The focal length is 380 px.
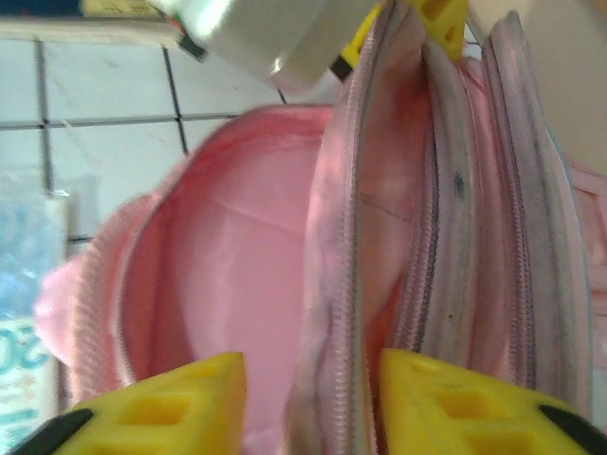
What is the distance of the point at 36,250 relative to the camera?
0.245m

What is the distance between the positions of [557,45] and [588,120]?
0.100m

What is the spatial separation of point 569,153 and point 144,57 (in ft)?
1.574

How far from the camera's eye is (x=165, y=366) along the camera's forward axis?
0.749 feet

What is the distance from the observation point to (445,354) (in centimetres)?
10.2

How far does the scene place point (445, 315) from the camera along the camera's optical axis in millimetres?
103

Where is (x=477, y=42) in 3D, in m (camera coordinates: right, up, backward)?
(0.232, 0.252, -0.495)

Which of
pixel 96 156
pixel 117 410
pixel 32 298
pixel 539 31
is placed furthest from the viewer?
pixel 539 31

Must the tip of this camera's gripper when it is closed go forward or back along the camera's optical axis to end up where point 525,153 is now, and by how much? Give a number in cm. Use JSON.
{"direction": "forward", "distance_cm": 2.8}

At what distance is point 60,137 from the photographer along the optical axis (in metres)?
0.285

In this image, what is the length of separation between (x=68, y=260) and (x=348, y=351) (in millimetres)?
243

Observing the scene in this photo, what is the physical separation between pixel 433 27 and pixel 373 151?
0.061 m

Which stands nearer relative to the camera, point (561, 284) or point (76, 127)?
point (561, 284)

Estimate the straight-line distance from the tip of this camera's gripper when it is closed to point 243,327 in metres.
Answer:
0.172

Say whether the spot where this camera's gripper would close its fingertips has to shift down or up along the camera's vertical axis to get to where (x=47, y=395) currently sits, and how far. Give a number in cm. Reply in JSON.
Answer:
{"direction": "down", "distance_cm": 6.1}

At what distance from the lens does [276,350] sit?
10.26 inches

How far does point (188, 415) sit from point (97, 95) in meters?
0.323

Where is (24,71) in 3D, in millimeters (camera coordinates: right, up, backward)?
(-224, 129, -298)

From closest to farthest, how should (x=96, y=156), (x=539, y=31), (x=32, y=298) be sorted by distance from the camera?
(x=32, y=298), (x=96, y=156), (x=539, y=31)

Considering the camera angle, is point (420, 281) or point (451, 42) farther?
point (451, 42)

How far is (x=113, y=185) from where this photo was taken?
283 mm

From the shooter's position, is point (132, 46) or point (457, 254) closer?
point (457, 254)

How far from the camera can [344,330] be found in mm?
78

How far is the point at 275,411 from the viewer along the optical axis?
9.78 inches

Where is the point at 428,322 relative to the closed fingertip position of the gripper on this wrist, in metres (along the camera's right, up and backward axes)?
(0.032, 0.010, -0.008)

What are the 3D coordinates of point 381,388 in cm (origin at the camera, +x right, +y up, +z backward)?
(1.9, -3.8, -9.0)

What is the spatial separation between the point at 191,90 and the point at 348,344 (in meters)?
0.320
